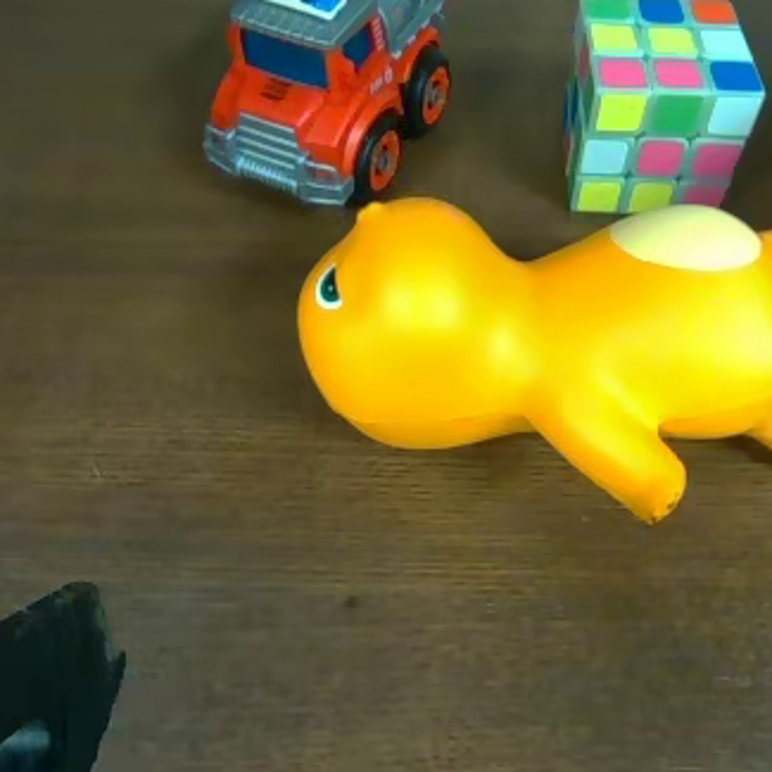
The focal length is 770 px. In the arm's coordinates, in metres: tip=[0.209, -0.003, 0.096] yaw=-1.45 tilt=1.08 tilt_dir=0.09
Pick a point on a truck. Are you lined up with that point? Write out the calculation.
Truck: pixel (336, 81)
Where the gripper would land if lowered vertically: (457, 757)
Offset right in the picture ~ -0.047 m
Offset up in the picture ~ 0.187 m
Picture right, in the arm's axes = (cos(yaw), sin(yaw)) = (cos(-1.45), sin(-1.45)) = (0.121, -0.993)
Picture up, in the arm's axes = (-sin(yaw), cos(yaw)) = (0.993, 0.121)
Move = offset right * picture right + offset up * picture up = -0.047 * (0.121, -0.993) + 0.187 * (0.993, 0.121) = (0.180, 0.069) m
Goal = tip + move = (0.209, -0.003) + (0.180, 0.069) = (0.389, 0.066) m
Distance to move = sqrt(0.180**2 + 0.069**2) = 0.193 m
Lined up (within 0.02 m)? 0.193 >= 0.02, so no
